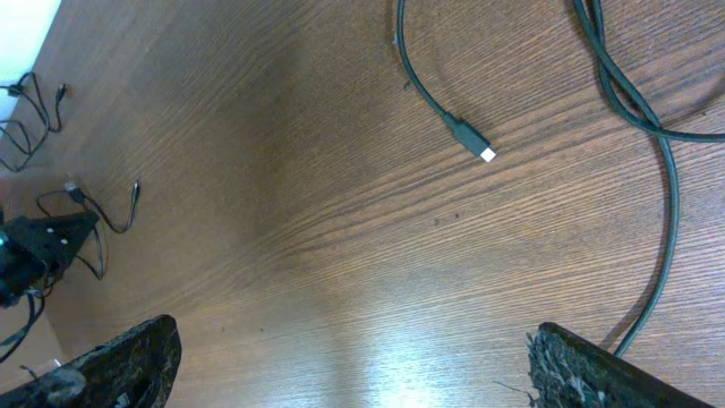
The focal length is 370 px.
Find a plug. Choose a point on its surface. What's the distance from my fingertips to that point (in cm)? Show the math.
Where the fingertips would meet: pixel (358, 338), depth ~ 9.5 cm
Plug: pixel (469, 136), depth ~ 23.4 cm
Ahead = object depth - fingertip depth = 23.4 - 9.5 = 13.9 cm
Right of the fingertips ~ 7.0 cm
Down from the fingertips ~ -7.7 cm
Total distance = sqrt(ahead**2 + right**2 + down**2) = sqrt(13.9**2 + 7.0**2 + (-7.7)**2) = 17.4 cm
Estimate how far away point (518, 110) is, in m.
0.22
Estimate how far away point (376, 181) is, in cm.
28.2
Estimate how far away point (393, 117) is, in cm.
26.3
